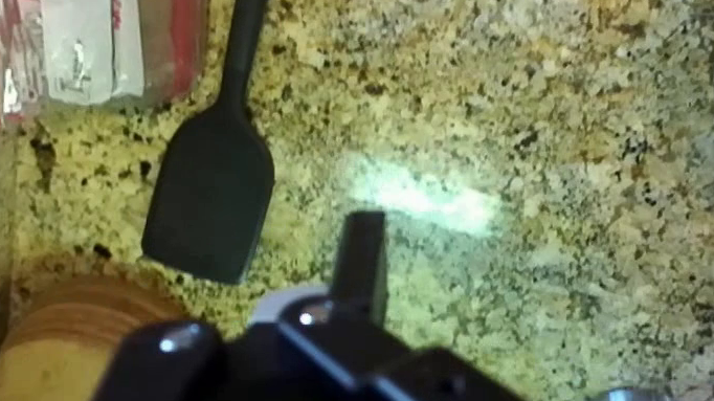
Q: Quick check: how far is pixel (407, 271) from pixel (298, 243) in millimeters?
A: ~99mm
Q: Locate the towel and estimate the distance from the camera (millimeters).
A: I'd need a view that shows the towel, and this one doesn't.
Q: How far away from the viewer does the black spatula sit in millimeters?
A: ~671mm
